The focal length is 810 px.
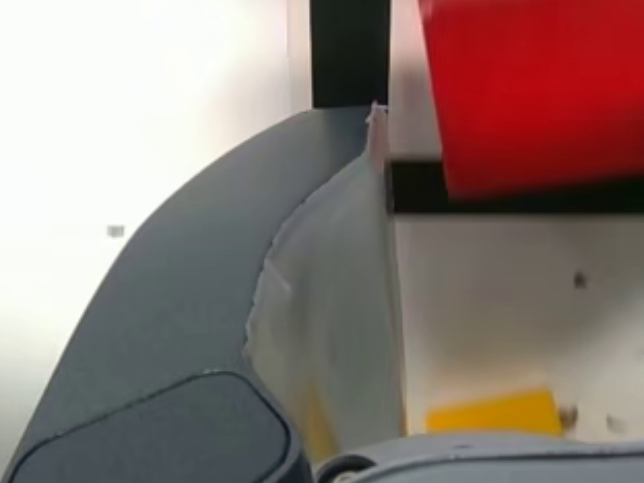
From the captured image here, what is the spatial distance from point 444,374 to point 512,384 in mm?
21

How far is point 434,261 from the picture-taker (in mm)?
218

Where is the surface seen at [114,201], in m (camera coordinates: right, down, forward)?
(-0.053, -0.011, 0.211)

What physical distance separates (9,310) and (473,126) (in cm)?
14.9

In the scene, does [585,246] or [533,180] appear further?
[585,246]

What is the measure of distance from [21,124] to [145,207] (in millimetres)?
36

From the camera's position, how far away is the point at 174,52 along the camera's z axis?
186mm

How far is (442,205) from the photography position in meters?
0.208

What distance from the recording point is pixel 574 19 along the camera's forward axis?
0.446 ft

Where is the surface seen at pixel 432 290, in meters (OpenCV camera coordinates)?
(0.031, 0.013, 0.224)

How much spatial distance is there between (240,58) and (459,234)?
2.89 inches

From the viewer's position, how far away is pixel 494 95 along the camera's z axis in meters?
0.144

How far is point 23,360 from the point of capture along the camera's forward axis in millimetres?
244

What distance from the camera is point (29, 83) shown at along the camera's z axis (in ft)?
0.631

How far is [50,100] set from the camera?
19.5 centimetres

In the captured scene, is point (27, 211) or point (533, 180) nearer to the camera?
point (533, 180)

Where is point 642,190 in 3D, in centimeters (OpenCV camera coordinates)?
(8.3, -1.3, 20.3)

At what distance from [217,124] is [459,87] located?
0.238 ft

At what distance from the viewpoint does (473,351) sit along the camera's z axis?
237 mm
